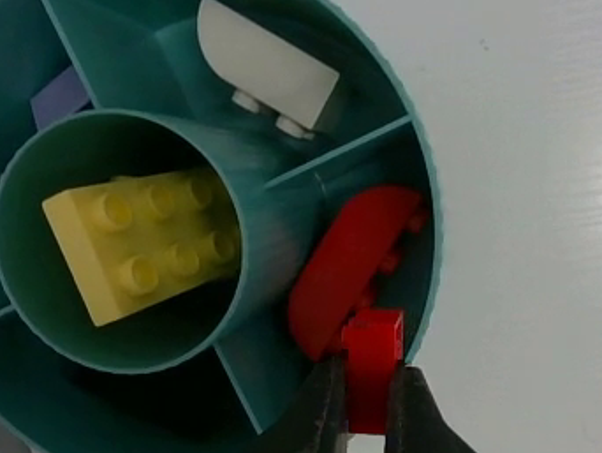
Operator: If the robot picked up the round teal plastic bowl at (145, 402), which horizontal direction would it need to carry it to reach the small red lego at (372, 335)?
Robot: Right.
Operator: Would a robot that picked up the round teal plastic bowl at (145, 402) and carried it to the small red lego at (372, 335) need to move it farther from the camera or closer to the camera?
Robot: Closer.
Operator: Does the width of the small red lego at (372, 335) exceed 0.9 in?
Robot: No.
